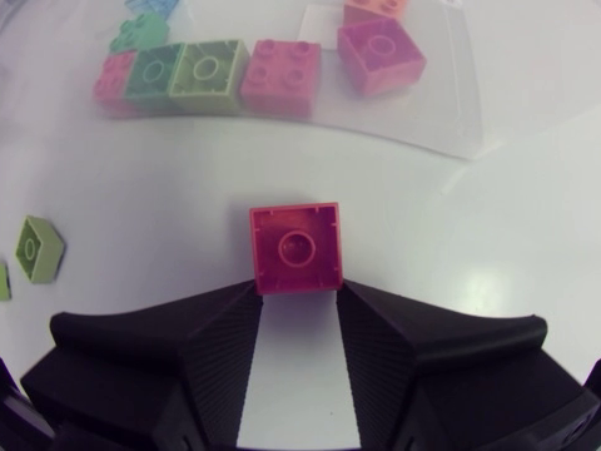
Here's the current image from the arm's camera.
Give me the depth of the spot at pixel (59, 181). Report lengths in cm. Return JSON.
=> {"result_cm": 14.4}
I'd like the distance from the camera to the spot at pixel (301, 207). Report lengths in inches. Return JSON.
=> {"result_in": 4.0}
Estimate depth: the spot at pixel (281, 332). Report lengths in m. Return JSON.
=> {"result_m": 0.122}
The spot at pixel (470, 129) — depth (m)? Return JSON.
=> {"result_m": 0.124}
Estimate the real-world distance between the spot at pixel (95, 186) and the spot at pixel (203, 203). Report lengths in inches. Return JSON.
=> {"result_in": 3.1}
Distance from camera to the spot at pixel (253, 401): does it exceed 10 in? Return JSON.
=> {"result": false}
